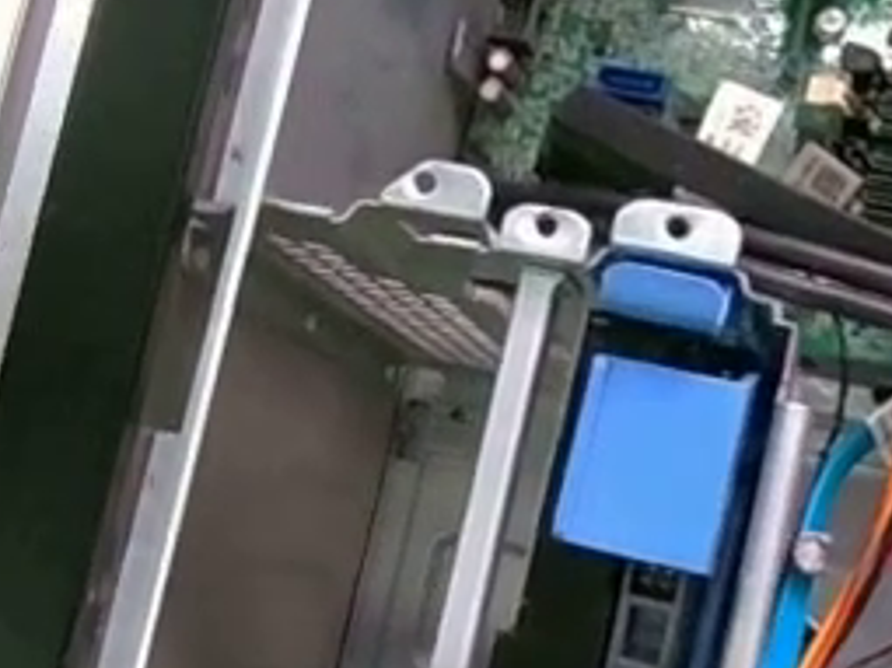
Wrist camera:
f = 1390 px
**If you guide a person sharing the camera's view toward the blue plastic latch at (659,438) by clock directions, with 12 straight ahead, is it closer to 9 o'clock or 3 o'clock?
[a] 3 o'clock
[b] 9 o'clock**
[a] 3 o'clock

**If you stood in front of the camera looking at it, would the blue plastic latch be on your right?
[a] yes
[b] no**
[b] no

